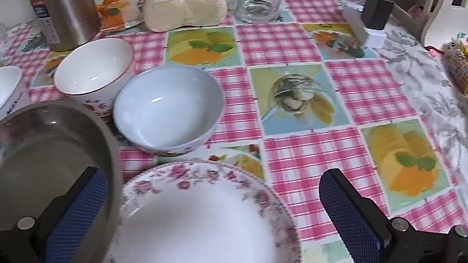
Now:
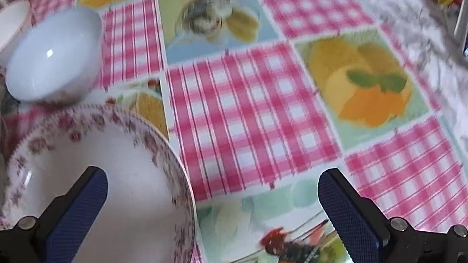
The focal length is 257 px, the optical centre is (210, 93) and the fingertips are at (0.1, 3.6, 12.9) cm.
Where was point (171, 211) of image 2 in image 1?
[273, 252]
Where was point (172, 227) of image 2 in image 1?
out of view
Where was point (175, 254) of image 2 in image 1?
out of view
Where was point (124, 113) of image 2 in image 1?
[241, 173]
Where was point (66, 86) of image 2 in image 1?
[192, 144]
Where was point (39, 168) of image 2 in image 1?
[140, 207]
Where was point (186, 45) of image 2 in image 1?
[279, 119]
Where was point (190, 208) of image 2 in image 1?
[297, 249]
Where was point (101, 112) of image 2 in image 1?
[217, 169]
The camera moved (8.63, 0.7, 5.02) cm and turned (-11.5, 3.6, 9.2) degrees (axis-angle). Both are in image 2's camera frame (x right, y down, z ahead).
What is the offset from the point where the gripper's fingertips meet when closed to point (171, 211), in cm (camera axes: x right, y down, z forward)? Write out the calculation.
In image 1: (273, 252)
Lens distortion: too large to triangulate
Depth by eye ≈ 16.1 cm
Right of the camera ≈ -2.7 cm
Down from the camera ≈ 8.0 cm
Offset = (right, down, depth) − fingertips = (-2.7, 8.0, 16.1) − (0.1, 3.6, 12.9) = (-2.8, 4.4, 3.2) cm
If I closed now, would that point be between the fingertips? no
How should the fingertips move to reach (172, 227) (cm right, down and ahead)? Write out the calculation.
In image 1: out of view, so can't triangulate
Depth by eye ≈ 15.6 cm
Right of the camera ≈ -2.6 cm
Down from the camera ≈ 9.1 cm
Offset = (right, down, depth) − fingertips = (-2.6, 9.1, 15.6) − (0.1, 3.6, 12.9) = (-2.7, 5.5, 2.7) cm
If I closed now, would that point be between the fingertips? no
